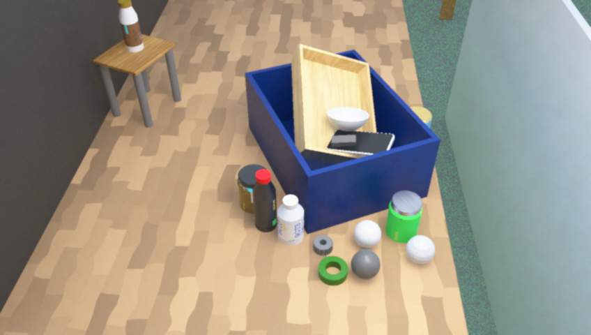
the ball located at (420, 249) camera depth = 41.1 inches
the phone located at (364, 142)/point (162, 307) closer to camera = point (162, 307)
3D dist the bottle located at (265, 202) to the block located at (343, 140) = 8.9 inches
